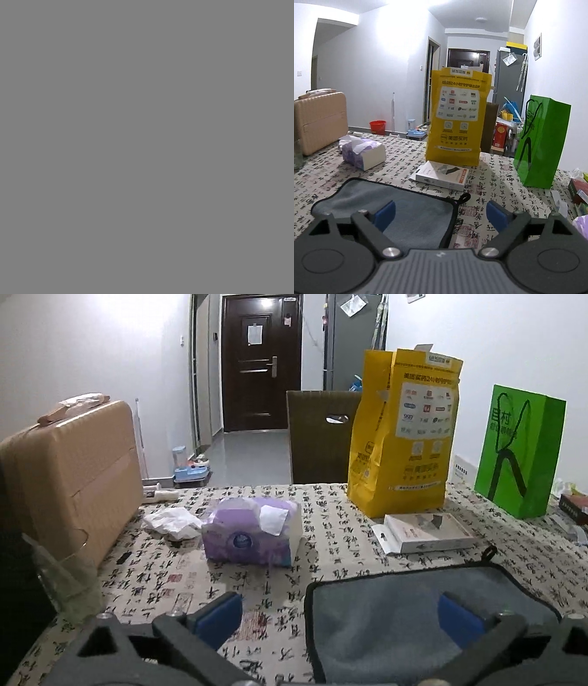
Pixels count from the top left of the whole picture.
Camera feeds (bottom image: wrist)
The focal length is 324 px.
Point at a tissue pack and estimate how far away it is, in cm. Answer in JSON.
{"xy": [252, 531], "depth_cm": 42.6}
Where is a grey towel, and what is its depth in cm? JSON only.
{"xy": [411, 616], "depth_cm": 35.6}
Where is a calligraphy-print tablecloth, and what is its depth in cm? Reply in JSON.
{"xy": [343, 530], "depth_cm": 56.3}
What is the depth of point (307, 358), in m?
4.238
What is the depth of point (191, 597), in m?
0.379
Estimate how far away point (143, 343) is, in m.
2.026
